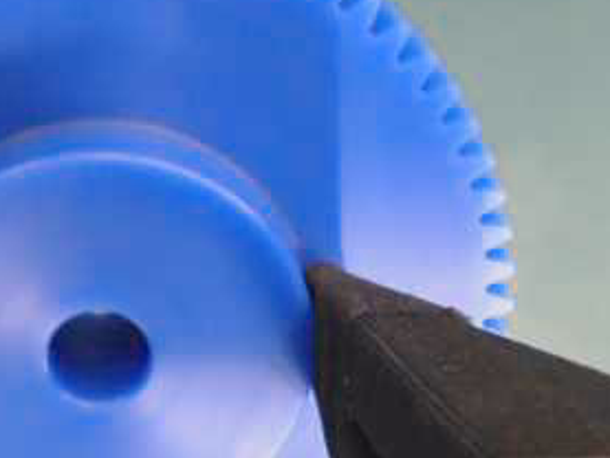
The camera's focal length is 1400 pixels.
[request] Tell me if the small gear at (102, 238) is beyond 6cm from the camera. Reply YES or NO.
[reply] YES
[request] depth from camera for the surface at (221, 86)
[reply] The camera is 16.5cm from the surface at (221, 86).
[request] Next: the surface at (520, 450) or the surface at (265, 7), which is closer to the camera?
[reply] The surface at (520, 450), I think.
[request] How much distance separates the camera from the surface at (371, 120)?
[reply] I'd estimate 16.8cm.
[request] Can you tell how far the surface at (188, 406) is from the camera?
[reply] I'd estimate 16.2cm.
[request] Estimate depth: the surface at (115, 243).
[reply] Looks like 15.4cm.
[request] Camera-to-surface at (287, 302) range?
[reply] I'd say 15.8cm.
